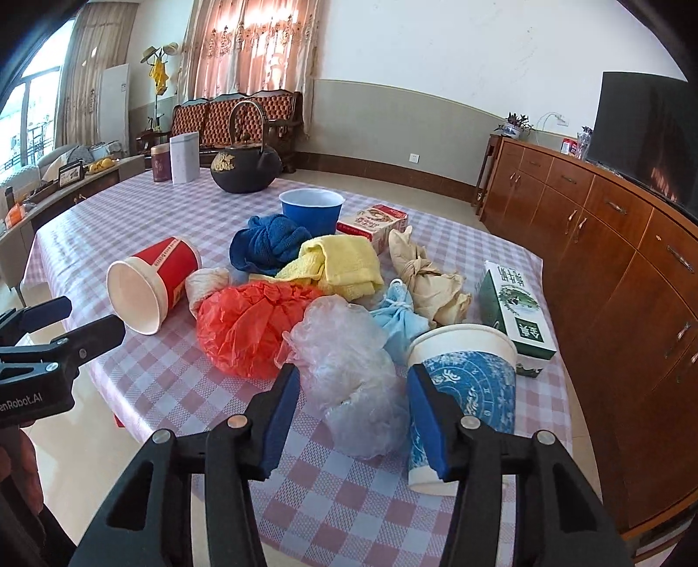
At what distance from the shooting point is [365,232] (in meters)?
0.294

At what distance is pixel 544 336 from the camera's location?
0.185m

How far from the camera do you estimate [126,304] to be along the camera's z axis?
0.175 m

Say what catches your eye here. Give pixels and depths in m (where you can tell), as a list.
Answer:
- crumpled clear plastic bag (349,371)
- orange plastic bag (244,327): 0.158 m
- blue cloth (266,244): 0.258 m
- wooden sideboard (611,244)
- blue-patterned paper cup (475,384): 0.118 m

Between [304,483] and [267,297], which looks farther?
[267,297]

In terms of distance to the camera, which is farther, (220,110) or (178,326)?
(220,110)

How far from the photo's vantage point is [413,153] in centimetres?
224.8

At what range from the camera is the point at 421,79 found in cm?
177.2

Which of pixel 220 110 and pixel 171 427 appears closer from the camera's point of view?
pixel 171 427

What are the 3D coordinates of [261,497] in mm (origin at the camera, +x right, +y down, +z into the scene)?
(-49, 106, 110)

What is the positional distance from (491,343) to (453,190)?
8.844ft

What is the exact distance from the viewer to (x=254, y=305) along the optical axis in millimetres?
165

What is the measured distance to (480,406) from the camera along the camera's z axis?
109mm

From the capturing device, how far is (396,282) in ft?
0.735

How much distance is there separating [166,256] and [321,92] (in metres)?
2.667

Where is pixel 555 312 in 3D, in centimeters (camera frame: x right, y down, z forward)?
(92.4, 5.5, 95.9)

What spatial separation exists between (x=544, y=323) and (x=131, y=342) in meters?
0.367

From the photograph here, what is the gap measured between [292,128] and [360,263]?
2498 mm
